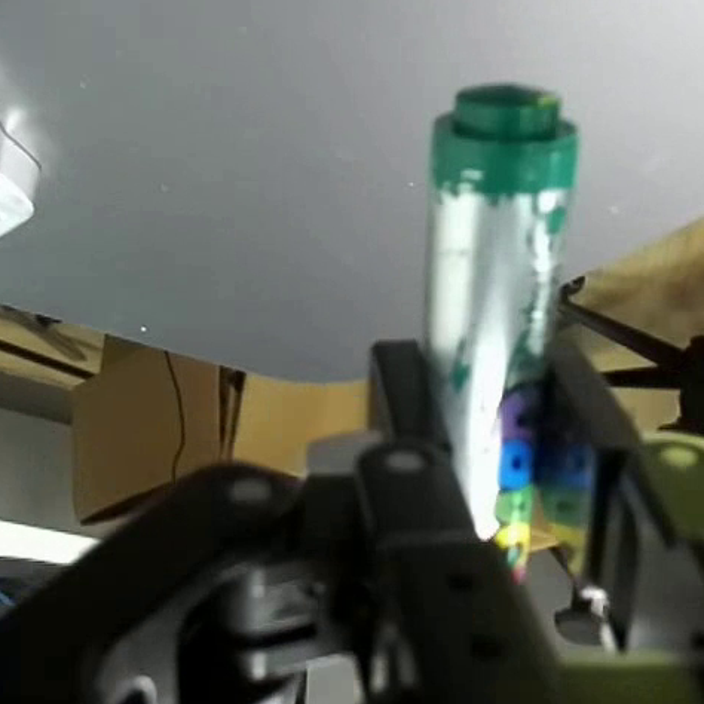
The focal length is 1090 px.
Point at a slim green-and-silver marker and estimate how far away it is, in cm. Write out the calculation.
Position in the image: (496, 275)
Edges: (425, 317), (551, 323)
Size in pixels = √((551 − 425)² + (323 − 317)²) = 126 px
Real size ≈ 1.7 cm
Distance = focal length × real size ÷ size in pixels = 1090 × 1.7 ÷ 126 = 14.7 cm
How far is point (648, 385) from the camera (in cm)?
245.4
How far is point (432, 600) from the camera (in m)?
0.10
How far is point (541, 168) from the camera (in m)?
0.14
